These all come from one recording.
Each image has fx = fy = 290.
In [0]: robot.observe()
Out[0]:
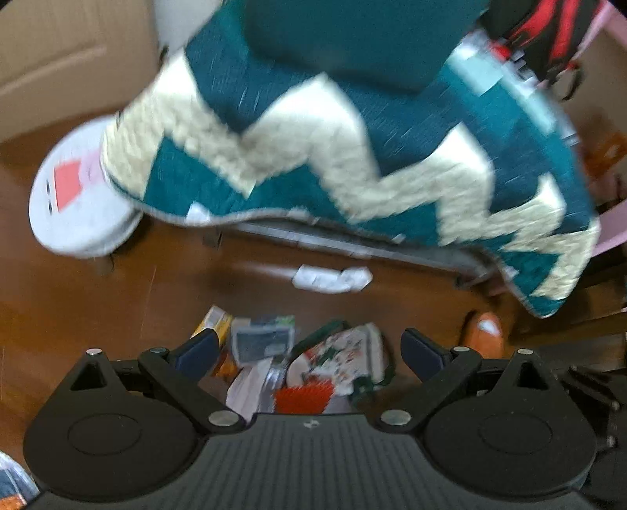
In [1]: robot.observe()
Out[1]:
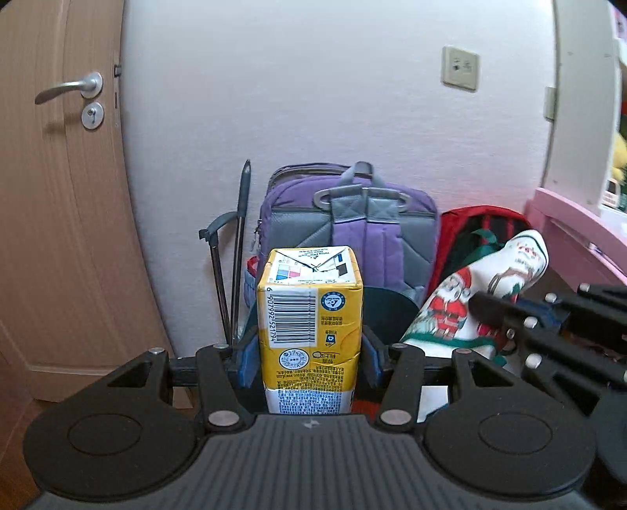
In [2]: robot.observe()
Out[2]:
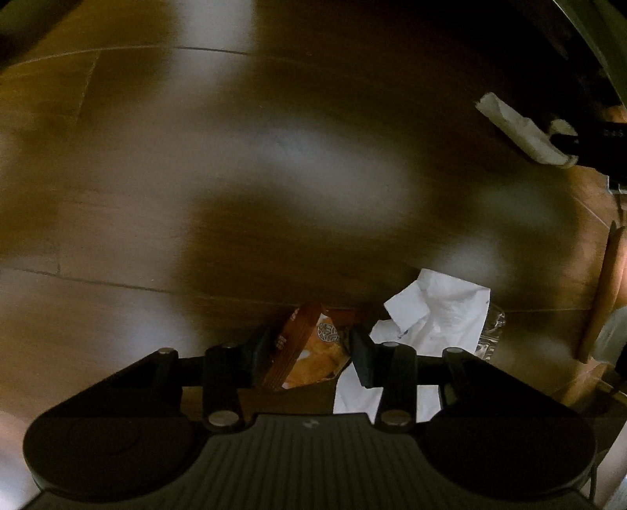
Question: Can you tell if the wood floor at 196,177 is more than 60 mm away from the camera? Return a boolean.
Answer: True

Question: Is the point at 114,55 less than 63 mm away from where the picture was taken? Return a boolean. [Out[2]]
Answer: False

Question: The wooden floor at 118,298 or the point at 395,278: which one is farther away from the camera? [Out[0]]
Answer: The point at 395,278 lies farther out.

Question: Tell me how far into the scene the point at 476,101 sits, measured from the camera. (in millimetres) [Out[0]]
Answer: 286 mm, roughly.

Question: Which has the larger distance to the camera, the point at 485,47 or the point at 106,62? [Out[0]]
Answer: The point at 106,62 is further away.

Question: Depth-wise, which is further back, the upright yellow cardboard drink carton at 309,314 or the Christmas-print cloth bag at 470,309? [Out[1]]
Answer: Looks like the Christmas-print cloth bag.

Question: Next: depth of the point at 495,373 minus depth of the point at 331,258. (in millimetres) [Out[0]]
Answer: I'd say -527 mm.

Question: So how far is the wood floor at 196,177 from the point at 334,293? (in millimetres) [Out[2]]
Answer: Close to 96 mm.

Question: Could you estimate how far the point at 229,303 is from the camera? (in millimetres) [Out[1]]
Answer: 687 mm.

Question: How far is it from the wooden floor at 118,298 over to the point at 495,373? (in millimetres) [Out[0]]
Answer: The distance is about 609 mm.

